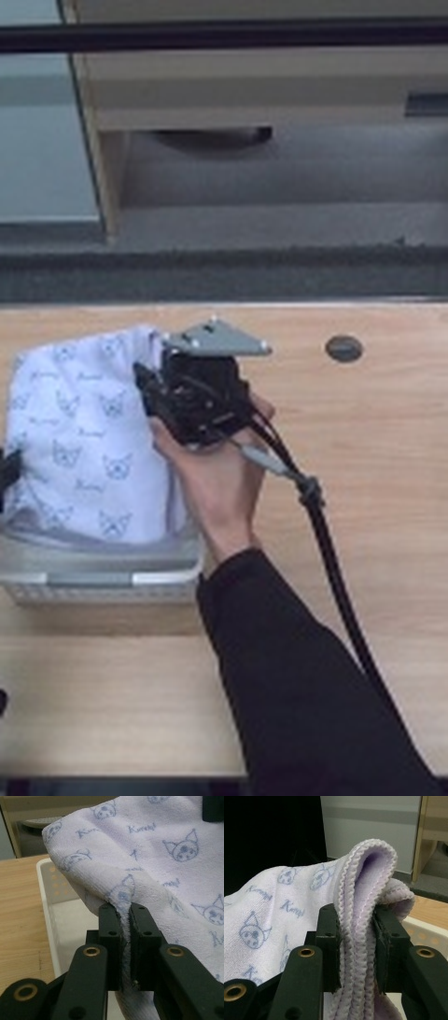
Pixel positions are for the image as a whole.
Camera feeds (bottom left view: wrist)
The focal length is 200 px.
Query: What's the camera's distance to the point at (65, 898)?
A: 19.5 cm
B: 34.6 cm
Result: B: 34.6 cm
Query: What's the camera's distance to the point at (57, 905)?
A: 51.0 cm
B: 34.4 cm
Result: B: 34.4 cm
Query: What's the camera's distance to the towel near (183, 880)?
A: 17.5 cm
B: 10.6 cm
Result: A: 17.5 cm
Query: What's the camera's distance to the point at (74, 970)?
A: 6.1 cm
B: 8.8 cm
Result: A: 6.1 cm
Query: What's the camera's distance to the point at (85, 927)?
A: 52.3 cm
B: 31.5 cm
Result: B: 31.5 cm
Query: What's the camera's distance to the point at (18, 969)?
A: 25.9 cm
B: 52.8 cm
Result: A: 25.9 cm
